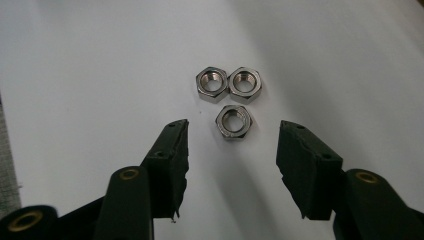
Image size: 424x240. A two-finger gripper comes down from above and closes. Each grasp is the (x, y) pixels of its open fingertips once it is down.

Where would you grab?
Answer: [[175, 92], [283, 95]]

